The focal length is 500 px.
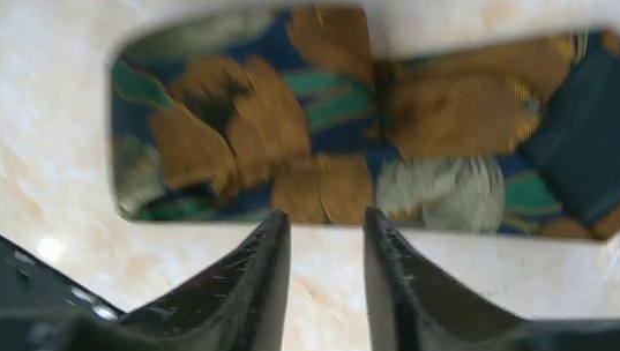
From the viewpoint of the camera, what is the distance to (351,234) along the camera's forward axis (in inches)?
8.85

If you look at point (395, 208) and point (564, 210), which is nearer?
point (564, 210)

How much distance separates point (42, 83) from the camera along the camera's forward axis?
0.275m

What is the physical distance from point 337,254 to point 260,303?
0.147m

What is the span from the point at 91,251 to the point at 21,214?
0.170 feet

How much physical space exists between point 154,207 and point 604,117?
166 millimetres

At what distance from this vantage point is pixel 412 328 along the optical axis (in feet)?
0.215

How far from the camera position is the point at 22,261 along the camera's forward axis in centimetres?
29.9

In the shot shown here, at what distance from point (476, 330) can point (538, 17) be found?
0.517 ft

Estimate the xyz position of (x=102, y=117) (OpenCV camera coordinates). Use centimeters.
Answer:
(-10.8, -3.1, 26.4)

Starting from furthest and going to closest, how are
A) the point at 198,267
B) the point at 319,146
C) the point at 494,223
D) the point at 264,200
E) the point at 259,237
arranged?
the point at 198,267 > the point at 264,200 > the point at 494,223 > the point at 319,146 > the point at 259,237

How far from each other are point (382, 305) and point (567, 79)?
0.442 ft

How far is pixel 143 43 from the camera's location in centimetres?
17.6

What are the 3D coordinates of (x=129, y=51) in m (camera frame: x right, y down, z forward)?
(-0.063, -0.044, 0.177)

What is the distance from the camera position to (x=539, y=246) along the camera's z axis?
197 mm

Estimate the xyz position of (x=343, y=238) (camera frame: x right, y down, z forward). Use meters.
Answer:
(0.015, 0.028, 0.227)

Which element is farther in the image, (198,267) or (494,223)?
(198,267)

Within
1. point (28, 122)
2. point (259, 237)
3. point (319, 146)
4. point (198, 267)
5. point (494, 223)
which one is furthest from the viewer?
point (28, 122)

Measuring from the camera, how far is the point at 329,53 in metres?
0.168

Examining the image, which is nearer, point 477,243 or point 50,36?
point 477,243

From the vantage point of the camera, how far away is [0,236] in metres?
0.304

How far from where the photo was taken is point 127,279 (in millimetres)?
275

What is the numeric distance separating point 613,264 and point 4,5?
0.325 metres
